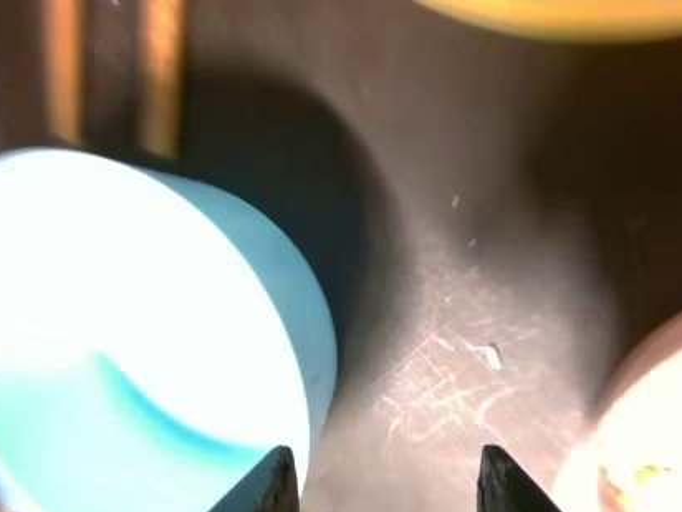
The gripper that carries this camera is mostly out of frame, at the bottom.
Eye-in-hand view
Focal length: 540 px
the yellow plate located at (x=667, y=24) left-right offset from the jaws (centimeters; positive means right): 6.2
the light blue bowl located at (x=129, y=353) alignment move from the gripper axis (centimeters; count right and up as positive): -8.9, -2.5
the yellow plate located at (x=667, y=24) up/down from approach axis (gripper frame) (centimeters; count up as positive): 7.7
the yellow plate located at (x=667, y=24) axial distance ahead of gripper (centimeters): 5.8
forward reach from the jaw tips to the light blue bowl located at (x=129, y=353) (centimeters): 9.0
